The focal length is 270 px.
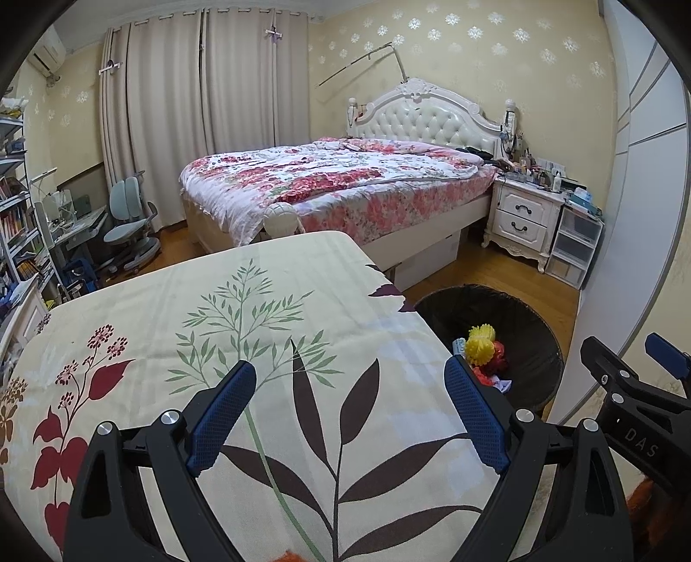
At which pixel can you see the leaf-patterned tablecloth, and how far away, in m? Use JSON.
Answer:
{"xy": [181, 328], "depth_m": 0.288}

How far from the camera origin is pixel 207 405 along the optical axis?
7.6cm

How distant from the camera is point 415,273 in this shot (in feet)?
4.632

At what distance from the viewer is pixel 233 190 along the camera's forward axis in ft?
2.903

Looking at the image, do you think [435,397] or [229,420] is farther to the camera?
[435,397]

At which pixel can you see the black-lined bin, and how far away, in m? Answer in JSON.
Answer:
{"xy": [526, 324], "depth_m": 0.404}

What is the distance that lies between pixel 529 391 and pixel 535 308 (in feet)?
3.998

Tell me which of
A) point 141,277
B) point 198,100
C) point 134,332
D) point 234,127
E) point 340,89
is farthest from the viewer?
point 340,89

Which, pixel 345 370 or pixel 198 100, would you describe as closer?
pixel 345 370

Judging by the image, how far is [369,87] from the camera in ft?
7.727

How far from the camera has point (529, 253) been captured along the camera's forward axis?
156.2 cm

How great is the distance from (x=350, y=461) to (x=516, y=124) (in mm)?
2405

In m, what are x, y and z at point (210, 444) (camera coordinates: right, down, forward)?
(-0.045, 0.050, 0.068)

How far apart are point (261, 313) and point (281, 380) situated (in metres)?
0.107

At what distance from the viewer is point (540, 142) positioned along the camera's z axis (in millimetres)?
1438

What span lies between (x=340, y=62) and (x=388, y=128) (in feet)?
4.014

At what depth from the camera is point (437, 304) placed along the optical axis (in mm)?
459

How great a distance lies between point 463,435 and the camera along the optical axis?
184 millimetres

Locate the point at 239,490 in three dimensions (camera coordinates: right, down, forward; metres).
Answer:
(-0.079, 0.147, 0.142)
